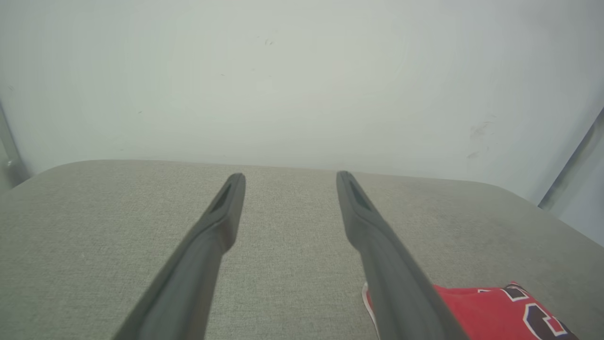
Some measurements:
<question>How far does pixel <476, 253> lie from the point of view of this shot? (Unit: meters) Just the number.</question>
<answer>0.336</answer>
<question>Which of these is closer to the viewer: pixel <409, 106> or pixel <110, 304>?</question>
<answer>pixel <110, 304></answer>
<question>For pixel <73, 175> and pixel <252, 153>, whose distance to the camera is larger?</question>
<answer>pixel <252, 153></answer>
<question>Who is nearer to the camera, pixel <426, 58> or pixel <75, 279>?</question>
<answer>pixel <75, 279></answer>
